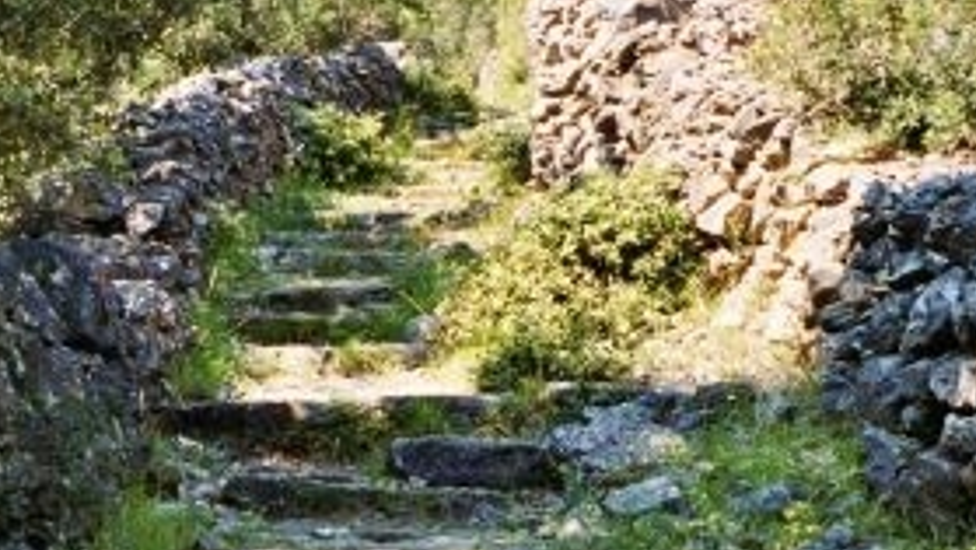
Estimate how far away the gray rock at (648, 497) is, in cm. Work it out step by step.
Endpoints: (603, 506), (681, 490)
True size ≈ 34.2 cm
Apparent size = √((681 − 603)² + (506 − 490)²) = 80 px
Focal length ≈ 1480 px
Depth = focal length × true size ÷ apparent size = 1480 × 34.2 ÷ 80 = 632.7 cm
